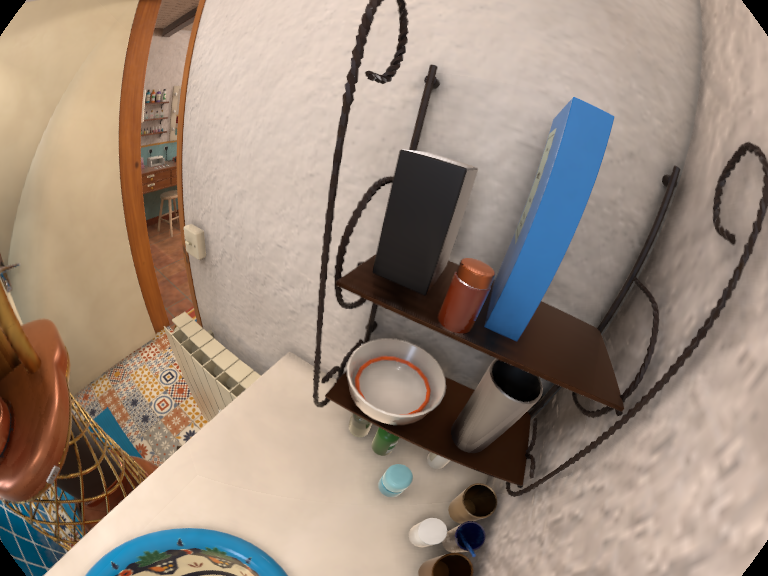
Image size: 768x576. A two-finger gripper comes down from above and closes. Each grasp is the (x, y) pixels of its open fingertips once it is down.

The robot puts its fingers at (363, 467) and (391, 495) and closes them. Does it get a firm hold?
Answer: No

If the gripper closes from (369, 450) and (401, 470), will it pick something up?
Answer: No

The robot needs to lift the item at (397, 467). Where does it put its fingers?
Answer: [[379, 469], [410, 492]]

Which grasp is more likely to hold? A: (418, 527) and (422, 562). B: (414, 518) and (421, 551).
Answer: B

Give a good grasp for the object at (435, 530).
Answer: [[418, 516], [433, 550]]

